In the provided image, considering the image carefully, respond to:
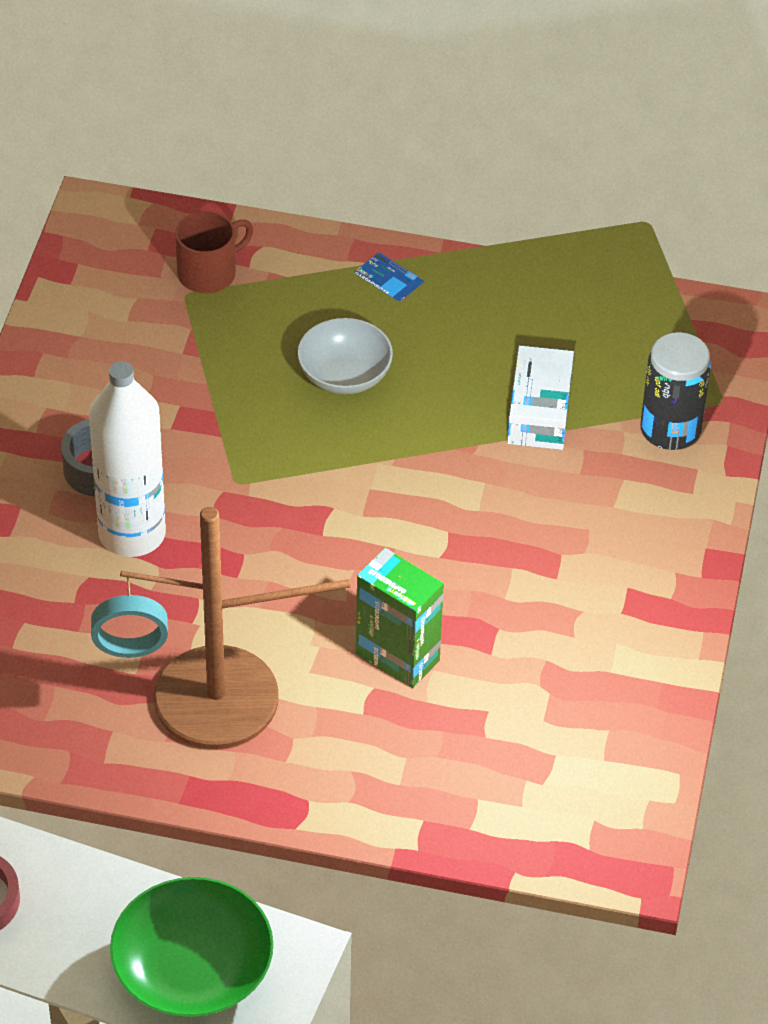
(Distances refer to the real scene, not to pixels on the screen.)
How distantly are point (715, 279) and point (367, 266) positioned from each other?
139.2cm

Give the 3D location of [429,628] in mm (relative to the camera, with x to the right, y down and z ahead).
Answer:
(57, 145, 3888)

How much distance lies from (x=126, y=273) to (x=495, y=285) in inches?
20.47

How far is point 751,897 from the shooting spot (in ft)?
15.78

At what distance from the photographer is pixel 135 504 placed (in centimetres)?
399.5

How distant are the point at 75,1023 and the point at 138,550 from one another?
73.7cm

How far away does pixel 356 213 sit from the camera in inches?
226.62

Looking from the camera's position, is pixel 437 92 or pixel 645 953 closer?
pixel 645 953

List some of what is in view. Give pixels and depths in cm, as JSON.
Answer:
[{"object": "card", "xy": [389, 276], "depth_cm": 440.9}, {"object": "mug", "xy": [208, 250], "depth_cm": 443.0}]

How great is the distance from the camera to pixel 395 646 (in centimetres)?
390.6

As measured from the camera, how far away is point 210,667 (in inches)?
152.02

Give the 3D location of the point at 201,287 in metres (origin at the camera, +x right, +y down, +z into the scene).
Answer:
(-0.255, -0.314, 4.374)

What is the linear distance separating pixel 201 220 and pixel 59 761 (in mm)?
898

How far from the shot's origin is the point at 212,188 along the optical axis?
19.002ft

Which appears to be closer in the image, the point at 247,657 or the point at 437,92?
the point at 247,657

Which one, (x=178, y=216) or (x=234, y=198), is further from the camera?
(x=234, y=198)

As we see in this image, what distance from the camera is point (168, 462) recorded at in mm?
4180

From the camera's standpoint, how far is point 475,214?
18.898ft
